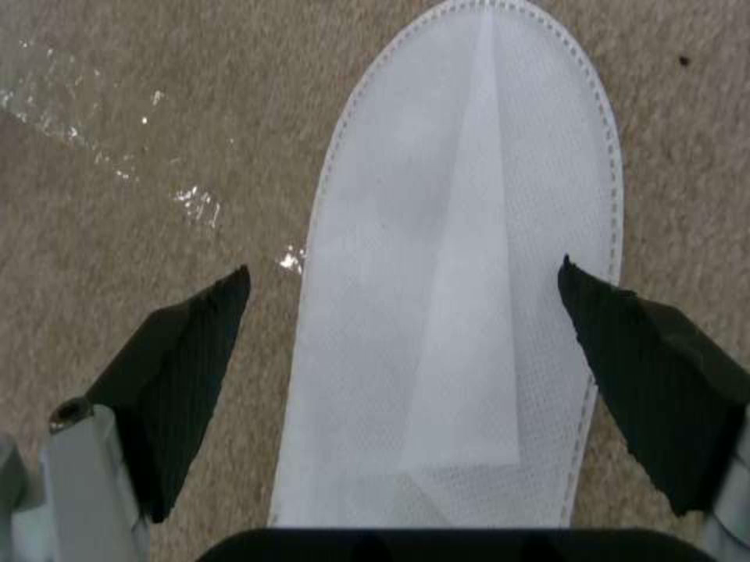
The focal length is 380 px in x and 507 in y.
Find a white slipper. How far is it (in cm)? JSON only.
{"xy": [444, 393], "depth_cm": 13.0}
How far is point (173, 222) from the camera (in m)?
0.186
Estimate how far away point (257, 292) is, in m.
0.162
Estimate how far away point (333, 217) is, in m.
0.153
